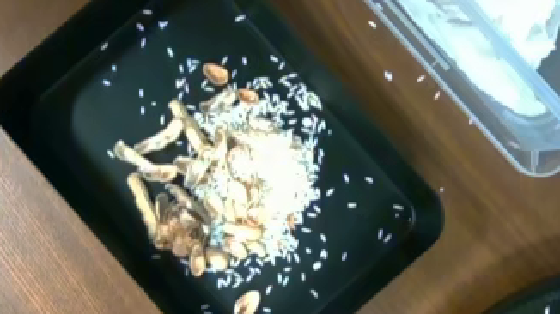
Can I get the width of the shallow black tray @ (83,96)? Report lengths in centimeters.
27.7
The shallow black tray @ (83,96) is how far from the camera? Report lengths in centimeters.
40.6
